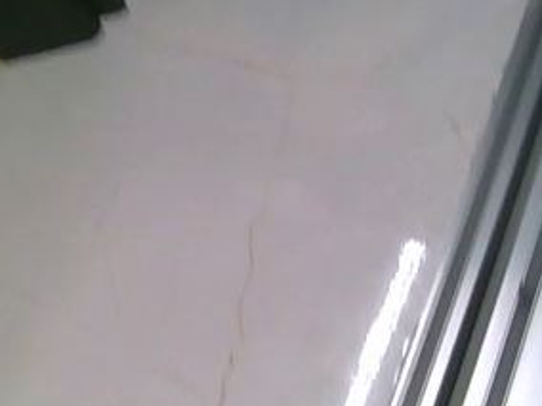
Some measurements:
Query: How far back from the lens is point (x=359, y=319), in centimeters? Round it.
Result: 33 centimeters.
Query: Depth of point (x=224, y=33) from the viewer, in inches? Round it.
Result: 14 inches.
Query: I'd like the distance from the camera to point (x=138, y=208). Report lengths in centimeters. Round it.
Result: 31 centimeters.
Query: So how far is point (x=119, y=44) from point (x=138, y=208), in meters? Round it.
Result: 0.08 meters.
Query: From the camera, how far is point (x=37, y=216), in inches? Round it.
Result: 12 inches.
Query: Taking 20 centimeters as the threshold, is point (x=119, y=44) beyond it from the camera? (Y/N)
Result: Y.
